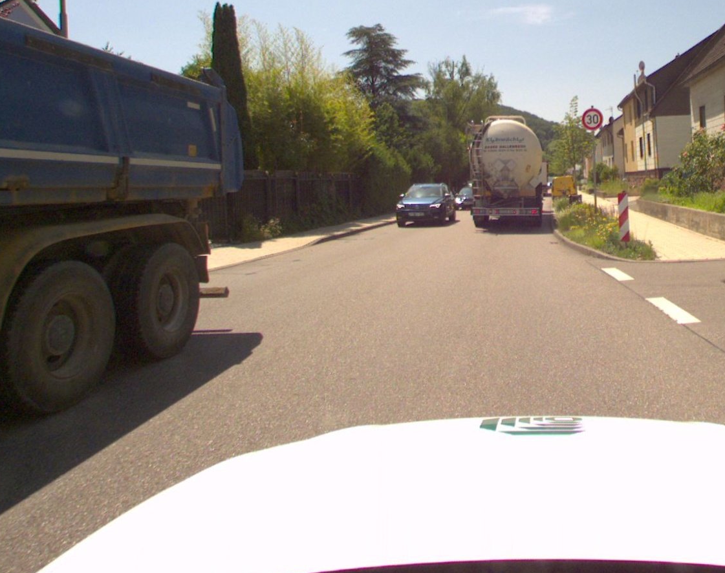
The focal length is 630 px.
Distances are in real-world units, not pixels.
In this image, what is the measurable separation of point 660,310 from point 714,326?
0.95 m

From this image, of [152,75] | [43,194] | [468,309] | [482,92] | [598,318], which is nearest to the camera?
[43,194]

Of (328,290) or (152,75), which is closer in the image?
(152,75)

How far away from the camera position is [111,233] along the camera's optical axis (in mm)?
5654

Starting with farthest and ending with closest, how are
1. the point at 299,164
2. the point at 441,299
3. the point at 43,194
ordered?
the point at 299,164 > the point at 441,299 > the point at 43,194

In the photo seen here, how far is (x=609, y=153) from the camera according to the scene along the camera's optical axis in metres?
65.4

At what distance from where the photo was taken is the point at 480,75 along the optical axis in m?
64.5

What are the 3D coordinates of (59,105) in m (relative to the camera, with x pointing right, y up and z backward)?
(-2.08, 1.31, -5.01)

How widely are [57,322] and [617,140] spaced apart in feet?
207

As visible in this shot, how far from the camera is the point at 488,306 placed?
7.85 metres

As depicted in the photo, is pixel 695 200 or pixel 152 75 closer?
pixel 152 75

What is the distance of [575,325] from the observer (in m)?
6.48

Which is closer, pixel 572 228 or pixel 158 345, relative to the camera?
pixel 158 345

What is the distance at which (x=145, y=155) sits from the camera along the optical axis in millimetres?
5983

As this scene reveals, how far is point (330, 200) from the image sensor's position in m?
25.2

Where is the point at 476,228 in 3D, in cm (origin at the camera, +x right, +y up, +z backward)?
(409, 197, -2228)

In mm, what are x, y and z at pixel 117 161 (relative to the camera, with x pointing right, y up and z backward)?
(-1866, 1016, -5534)

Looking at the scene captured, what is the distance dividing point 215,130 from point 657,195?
20291mm

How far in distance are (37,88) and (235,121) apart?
2.88 metres

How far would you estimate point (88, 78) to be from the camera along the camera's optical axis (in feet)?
17.3

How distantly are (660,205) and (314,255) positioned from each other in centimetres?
1225

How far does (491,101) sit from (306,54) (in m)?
45.9

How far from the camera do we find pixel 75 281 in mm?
5326
